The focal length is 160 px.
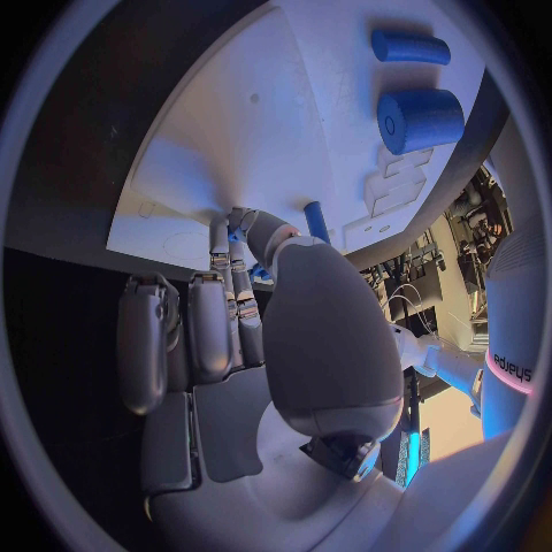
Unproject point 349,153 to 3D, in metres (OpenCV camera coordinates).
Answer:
(0.062, -0.078, 0.101)

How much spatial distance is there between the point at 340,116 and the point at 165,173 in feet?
0.378

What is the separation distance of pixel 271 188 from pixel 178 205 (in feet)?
0.243

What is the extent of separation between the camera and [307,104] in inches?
2.58

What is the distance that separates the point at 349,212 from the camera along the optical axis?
182 mm

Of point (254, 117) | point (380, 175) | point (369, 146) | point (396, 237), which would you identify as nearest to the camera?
point (254, 117)

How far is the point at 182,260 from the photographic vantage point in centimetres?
20.4

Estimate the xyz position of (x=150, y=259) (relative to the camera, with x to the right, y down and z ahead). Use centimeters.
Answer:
(-16.6, -1.7, 17.3)

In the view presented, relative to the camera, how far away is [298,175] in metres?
0.112

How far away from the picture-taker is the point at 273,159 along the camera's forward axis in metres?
0.094

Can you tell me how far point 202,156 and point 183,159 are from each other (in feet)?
0.039

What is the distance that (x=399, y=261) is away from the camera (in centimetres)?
71.0

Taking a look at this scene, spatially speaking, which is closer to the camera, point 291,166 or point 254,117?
point 254,117

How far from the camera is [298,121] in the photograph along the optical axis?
0.073 m

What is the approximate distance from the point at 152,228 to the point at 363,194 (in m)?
0.233

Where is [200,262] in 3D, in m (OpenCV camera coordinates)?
(-0.109, -0.015, 0.223)

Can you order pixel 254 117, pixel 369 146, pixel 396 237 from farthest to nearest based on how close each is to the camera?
pixel 396 237
pixel 369 146
pixel 254 117

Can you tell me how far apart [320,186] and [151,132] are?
13.0 centimetres

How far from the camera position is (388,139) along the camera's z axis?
2.77 inches

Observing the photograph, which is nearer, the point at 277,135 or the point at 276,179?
the point at 277,135

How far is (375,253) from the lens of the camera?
435mm

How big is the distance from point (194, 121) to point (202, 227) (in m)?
0.102

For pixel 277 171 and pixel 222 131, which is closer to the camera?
pixel 222 131
